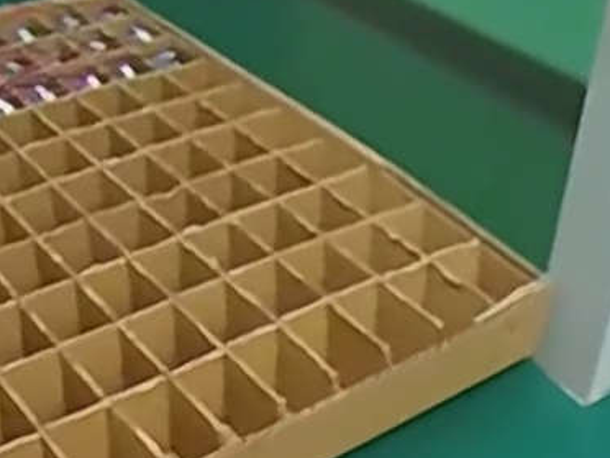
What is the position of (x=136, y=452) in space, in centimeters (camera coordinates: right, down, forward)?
(-6.7, 8.9, 43.8)

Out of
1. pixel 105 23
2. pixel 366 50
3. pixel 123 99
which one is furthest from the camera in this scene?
pixel 366 50

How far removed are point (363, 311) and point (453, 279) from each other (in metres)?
0.042

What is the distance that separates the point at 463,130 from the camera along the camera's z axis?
2300mm

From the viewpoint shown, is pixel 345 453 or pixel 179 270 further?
pixel 179 270

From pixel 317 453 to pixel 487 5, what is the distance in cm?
167.9

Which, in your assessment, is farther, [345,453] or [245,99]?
[245,99]

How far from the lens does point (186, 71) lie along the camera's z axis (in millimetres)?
639

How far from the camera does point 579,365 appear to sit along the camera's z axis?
1.583 feet

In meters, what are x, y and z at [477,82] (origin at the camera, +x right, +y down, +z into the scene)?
(0.336, -0.281, 2.205)

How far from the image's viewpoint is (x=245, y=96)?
62.8 cm

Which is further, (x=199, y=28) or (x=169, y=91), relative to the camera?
(x=199, y=28)

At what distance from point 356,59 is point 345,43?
0.059 m

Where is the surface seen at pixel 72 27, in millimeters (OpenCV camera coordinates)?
(-141, -122, 684)

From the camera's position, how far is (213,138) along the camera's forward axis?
1.941ft

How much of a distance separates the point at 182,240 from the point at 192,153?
0.081 m

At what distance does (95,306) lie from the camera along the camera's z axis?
1.602ft

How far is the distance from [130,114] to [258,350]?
199 mm

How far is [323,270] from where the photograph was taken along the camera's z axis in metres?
0.514

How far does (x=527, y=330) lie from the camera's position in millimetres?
489

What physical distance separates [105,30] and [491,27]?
1.473 m

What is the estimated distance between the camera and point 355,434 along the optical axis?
1.488ft

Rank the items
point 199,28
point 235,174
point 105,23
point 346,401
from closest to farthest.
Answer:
point 346,401 < point 235,174 < point 105,23 < point 199,28
